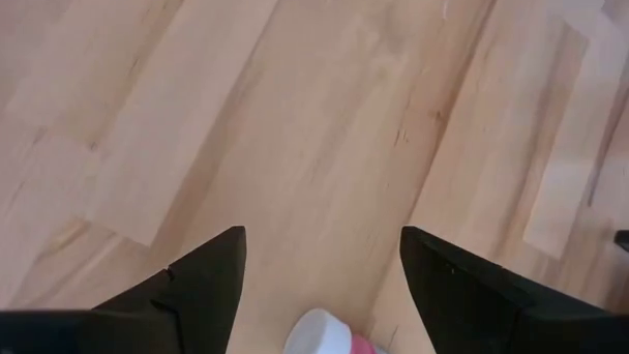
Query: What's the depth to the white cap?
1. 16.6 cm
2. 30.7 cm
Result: 1
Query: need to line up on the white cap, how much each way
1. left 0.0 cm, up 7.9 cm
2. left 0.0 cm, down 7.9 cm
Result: 2
